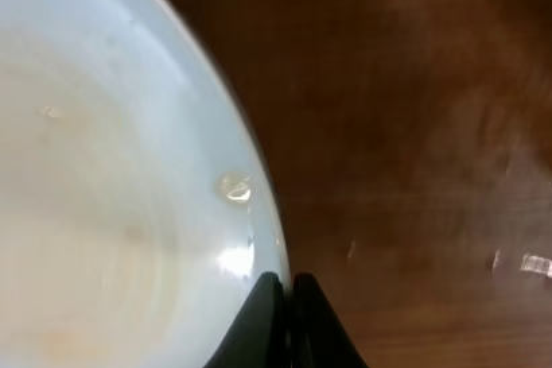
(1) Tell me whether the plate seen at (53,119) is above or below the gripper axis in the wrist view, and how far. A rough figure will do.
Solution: Up 2 cm.
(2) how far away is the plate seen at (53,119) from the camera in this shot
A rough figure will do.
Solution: Approximately 13 cm.
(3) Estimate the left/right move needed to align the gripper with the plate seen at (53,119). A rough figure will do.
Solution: Left 7 cm.
